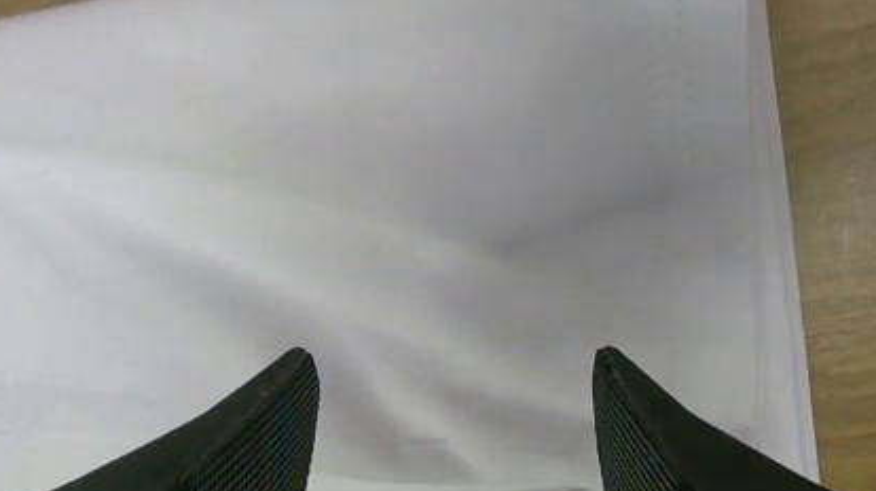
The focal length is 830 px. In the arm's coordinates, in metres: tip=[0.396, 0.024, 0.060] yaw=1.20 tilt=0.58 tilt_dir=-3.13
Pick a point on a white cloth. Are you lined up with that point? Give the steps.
White cloth: at (458, 161)
Going straight down, the gripper lands at: (503, 279)
Error right in the image ≈ -0.011 m
Error up in the image ≈ 0.027 m
Image right, in the arm's axes = (cos(yaw), sin(yaw)) = (cos(1.20), sin(1.20)) = (0.362, 0.932)
Image up, in the arm's axes = (-sin(yaw), cos(yaw)) = (-0.932, 0.362)
Move = error right × image right + error up × image up = -0.011 × (0.362, 0.932) + 0.027 × (-0.932, 0.362) = (-0.029, 0.000) m
New position = tip + move = (0.396, 0.024) + (-0.029, 0.000) = (0.367, 0.024) m
Length of the move = √((-0.029)² + 0.000²) = 0.029 m
Lined up (within 0.02 m)? 0.029 ≥ 0.02, so no
